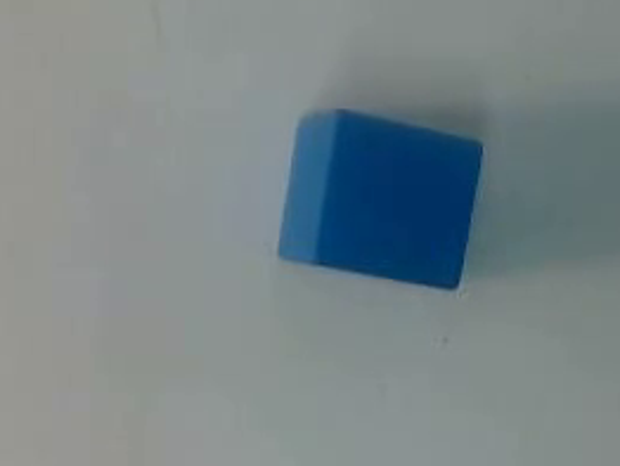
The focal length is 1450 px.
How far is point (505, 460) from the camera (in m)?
0.31
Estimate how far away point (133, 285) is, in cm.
28.0
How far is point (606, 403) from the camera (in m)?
0.32
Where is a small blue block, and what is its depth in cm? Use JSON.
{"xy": [379, 199], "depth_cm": 26.7}
